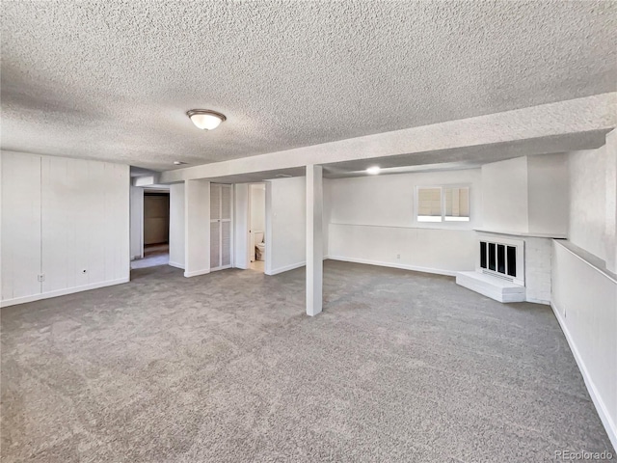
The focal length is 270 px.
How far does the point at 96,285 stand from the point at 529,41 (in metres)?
6.64

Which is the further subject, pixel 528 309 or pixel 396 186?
pixel 396 186

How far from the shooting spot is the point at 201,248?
20.2 feet

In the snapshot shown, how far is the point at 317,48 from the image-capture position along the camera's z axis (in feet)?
4.94

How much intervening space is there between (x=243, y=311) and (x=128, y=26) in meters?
3.37

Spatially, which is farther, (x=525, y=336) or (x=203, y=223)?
(x=203, y=223)

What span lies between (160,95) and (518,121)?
303 centimetres

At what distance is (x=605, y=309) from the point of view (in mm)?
1927

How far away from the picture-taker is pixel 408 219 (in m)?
6.62

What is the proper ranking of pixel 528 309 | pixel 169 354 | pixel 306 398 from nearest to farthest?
pixel 306 398 → pixel 169 354 → pixel 528 309

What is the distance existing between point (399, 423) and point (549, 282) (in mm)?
3922

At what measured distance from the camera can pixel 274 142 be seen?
3502 mm

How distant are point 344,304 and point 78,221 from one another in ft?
16.2

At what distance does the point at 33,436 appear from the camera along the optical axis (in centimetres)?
172

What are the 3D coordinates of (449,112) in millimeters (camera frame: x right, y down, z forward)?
(1285, -1083, 2412)

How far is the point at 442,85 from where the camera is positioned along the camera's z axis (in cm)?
192

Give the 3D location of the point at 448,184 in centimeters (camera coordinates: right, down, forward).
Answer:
(316, -105, 596)

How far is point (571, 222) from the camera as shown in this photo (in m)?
3.67

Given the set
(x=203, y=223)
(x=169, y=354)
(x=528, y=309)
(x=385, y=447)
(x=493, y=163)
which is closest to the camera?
(x=385, y=447)

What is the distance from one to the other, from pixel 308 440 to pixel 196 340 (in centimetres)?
185

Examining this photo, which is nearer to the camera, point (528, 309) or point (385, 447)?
point (385, 447)

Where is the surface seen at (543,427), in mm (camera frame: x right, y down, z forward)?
(1587, 1326, 1792)

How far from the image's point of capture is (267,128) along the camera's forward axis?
9.64ft
